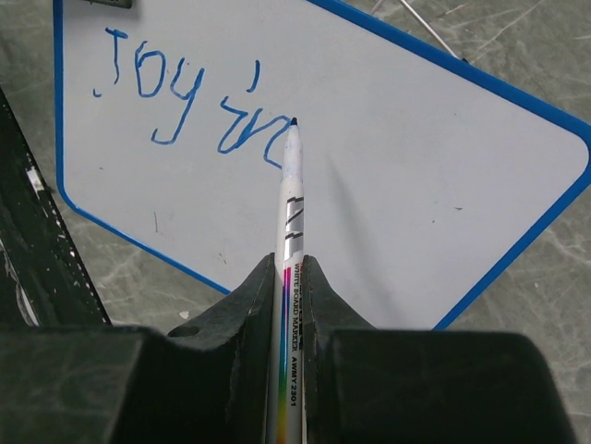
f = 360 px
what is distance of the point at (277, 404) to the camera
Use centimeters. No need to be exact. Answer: Around 10 cm.
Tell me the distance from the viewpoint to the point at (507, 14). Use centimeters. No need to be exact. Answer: Around 45 cm.
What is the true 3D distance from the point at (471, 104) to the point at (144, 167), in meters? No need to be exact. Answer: Around 0.21 m.
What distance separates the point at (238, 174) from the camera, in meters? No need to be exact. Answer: Around 0.23 m.
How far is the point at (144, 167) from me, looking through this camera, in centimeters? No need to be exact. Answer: Around 25 cm.
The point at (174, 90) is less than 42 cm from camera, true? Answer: Yes.
